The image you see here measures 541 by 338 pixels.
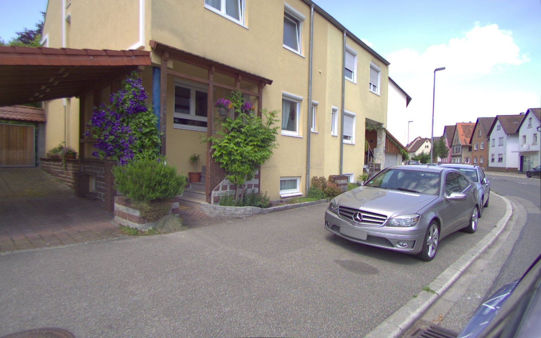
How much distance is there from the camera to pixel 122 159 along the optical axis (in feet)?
17.2

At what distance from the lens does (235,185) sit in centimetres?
724

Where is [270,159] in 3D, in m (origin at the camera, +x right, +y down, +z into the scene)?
(0.10, -0.18, 8.61)

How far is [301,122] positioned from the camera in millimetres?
9903

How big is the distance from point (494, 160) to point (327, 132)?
56.8 meters

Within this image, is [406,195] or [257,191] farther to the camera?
[257,191]

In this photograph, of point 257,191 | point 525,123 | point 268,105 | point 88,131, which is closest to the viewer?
point 88,131

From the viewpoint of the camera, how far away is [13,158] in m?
12.2

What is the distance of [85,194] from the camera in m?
8.15

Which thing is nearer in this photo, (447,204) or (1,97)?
(447,204)

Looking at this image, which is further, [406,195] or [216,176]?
[216,176]

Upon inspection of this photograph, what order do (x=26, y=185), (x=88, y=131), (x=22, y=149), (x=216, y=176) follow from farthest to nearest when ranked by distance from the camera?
1. (x=22, y=149)
2. (x=26, y=185)
3. (x=216, y=176)
4. (x=88, y=131)

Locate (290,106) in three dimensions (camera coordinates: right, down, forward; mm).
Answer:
(887, -2143, 10521)

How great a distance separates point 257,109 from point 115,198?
4318 mm

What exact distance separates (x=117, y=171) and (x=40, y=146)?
10987 mm

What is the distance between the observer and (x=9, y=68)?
15.9 ft

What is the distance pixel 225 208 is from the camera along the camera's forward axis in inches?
254

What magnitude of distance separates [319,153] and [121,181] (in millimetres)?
7455

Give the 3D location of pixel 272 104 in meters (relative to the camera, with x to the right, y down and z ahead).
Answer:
(0.17, -1.82, 8.61)

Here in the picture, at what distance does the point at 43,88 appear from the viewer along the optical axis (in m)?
6.68

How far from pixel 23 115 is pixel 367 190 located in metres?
14.4

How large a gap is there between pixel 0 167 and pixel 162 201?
11.4 meters

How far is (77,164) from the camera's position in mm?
8819
